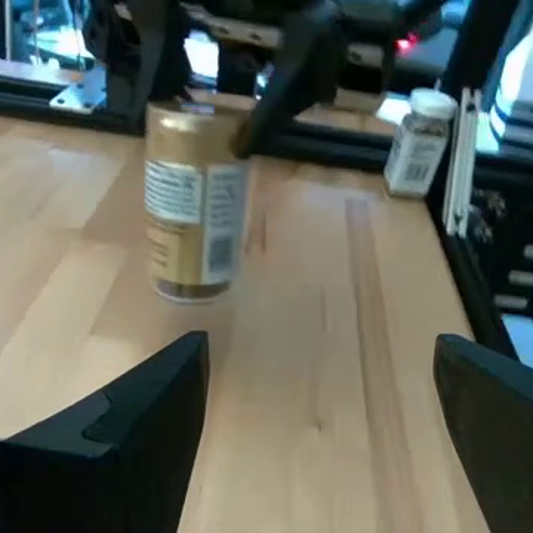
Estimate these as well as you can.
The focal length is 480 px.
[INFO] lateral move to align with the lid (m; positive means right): +0.151
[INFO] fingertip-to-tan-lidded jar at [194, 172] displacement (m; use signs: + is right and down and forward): -0.047, -0.020, +0.146
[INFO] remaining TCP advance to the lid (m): 0.402
